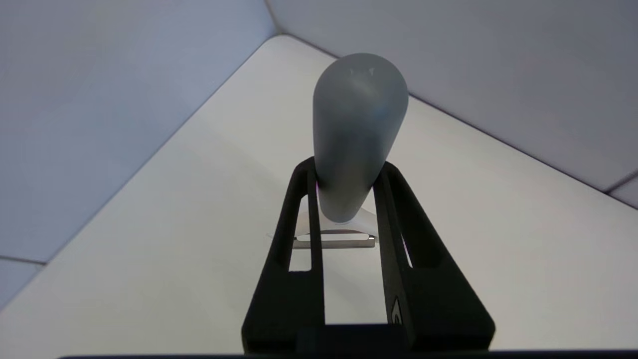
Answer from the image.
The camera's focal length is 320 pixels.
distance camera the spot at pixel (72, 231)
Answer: 14 in
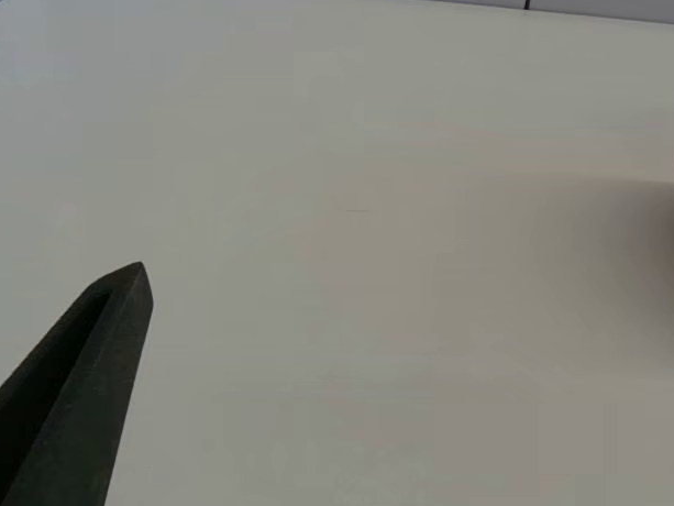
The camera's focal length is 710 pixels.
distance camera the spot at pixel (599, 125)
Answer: 17 in
